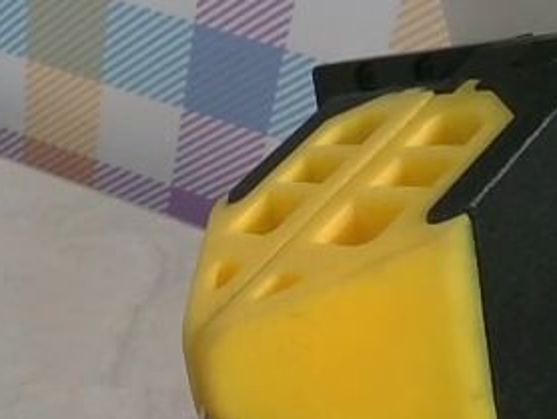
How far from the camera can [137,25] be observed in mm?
734

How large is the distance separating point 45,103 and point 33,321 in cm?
30.1

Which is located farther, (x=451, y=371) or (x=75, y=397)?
(x=75, y=397)

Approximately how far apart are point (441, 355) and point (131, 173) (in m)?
0.740

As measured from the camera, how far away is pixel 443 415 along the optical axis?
10.2 cm

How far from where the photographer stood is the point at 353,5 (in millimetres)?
664

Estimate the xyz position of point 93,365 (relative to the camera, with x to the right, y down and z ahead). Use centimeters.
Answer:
(-13.4, 11.3, 56.0)

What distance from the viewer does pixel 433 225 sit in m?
0.100

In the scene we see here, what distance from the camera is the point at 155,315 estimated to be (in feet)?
2.024

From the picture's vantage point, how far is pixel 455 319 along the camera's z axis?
99 millimetres

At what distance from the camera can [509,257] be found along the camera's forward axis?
0.104 metres

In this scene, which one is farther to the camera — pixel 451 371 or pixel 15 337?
pixel 15 337

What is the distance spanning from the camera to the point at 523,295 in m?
0.106

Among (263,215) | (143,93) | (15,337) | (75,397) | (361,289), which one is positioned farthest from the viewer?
(143,93)

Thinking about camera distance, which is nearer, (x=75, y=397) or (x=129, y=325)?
(x=75, y=397)

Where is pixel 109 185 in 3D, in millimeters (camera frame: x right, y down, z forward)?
(-181, -26, 833)

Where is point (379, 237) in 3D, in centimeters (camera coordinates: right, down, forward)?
(1.3, 0.4, 10.4)

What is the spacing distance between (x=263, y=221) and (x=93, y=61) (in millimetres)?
681

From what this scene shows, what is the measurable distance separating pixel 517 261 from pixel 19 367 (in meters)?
0.500

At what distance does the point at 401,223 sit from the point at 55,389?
18.88 inches

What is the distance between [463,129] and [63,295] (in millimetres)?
538

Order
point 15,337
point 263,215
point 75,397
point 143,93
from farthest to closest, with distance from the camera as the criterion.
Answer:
point 143,93
point 15,337
point 75,397
point 263,215

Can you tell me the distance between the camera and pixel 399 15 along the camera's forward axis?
657 mm
